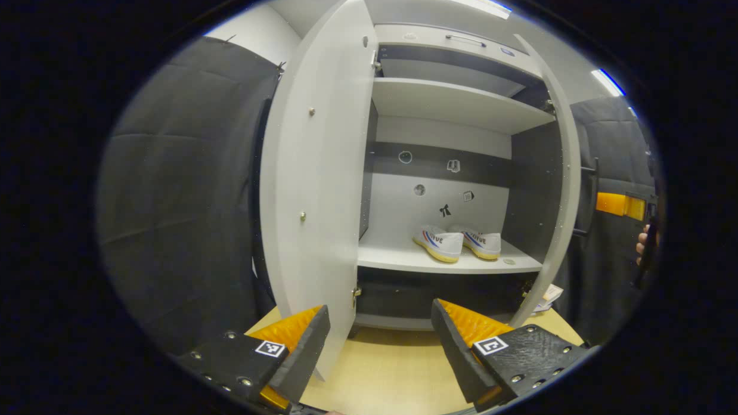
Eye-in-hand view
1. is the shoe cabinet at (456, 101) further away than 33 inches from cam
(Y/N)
N.
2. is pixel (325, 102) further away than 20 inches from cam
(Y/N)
N.
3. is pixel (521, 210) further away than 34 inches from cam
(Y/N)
N.
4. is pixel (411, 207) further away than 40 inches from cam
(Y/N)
N.
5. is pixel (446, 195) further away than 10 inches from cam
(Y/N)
Y.
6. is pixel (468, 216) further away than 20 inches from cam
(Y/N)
Y.
